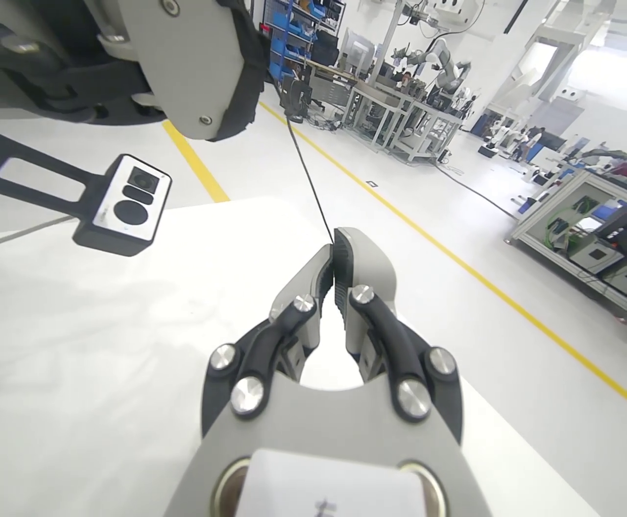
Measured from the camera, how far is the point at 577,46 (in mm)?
4477

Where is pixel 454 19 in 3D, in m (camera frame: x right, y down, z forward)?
(2.619, -4.752, 4.662)

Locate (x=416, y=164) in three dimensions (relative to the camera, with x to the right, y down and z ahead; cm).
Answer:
(142.5, -130.8, 367.1)

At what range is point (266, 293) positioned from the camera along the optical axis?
0.32 metres

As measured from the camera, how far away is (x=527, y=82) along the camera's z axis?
16.424 feet

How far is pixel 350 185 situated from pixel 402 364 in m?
2.29

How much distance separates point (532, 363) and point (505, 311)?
0.35 metres

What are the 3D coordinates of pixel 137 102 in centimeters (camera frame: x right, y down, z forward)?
(-8.0, -5.8, 9.0)

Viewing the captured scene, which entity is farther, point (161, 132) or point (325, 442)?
point (161, 132)

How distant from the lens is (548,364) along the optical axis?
134.1cm

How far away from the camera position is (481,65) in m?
5.02

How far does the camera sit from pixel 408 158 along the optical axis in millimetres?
3490

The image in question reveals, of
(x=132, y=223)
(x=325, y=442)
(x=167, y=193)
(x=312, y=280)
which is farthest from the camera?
(x=167, y=193)

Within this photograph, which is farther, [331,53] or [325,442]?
[331,53]

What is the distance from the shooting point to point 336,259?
11.8 cm

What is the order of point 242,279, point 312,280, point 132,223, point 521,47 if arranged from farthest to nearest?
point 521,47, point 242,279, point 132,223, point 312,280

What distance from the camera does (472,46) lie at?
493.3 cm

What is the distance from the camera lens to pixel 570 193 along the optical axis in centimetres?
212.9

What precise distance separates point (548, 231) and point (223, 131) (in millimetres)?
3228

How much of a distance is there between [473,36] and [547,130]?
276.5 centimetres

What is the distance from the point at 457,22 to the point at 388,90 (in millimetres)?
3166

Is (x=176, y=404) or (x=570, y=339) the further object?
(x=570, y=339)

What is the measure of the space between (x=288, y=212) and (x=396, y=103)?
3745 mm
